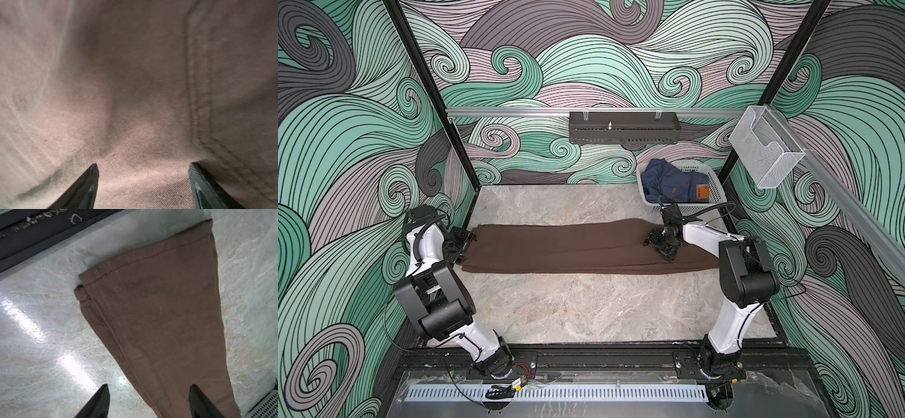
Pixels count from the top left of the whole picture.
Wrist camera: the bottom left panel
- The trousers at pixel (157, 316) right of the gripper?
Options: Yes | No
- Yes
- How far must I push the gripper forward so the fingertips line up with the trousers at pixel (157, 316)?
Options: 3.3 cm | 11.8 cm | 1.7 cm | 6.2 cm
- 11.8 cm
